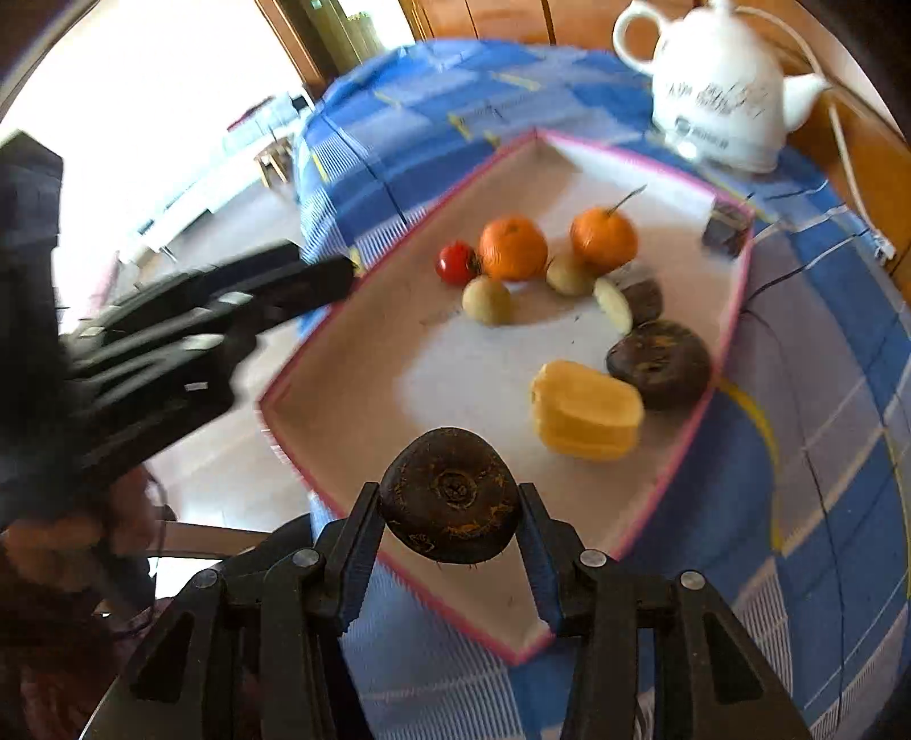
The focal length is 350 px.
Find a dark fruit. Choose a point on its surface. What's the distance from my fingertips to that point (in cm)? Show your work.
Where the fingertips would meet: at (451, 494), depth ≈ 12.9 cm
Dark fruit: at (447, 494), depth ≈ 10.1 cm
Forward = object depth - fingertip depth = 10.1 - 12.9 = -2.8 cm
Right of the fingertips ≈ -0.1 cm
Down from the fingertips ≈ -0.8 cm
Distance = √(forward² + right² + down²) = √((-2.8)² + (-0.1)² + (-0.8)²) = 2.9 cm
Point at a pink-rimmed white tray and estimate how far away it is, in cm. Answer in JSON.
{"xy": [397, 363], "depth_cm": 19.6}
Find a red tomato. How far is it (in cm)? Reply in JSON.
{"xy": [456, 266], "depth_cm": 18.9}
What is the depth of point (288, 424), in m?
0.188
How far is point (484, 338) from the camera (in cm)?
18.7
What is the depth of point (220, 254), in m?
1.421
